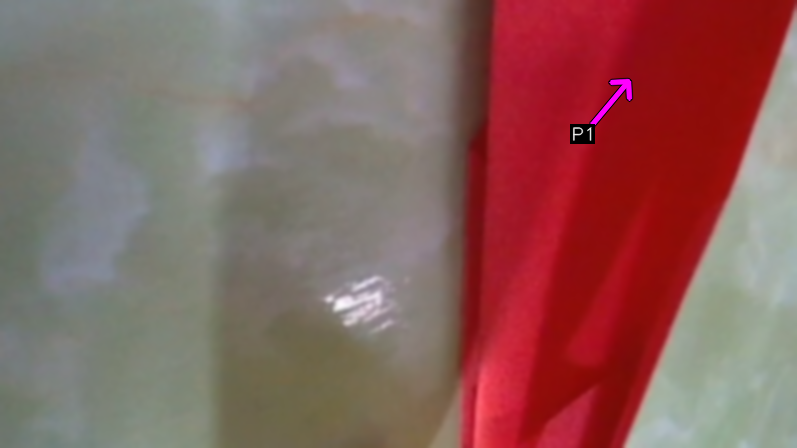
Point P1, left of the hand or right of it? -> right
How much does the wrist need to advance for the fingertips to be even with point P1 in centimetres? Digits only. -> 3.8
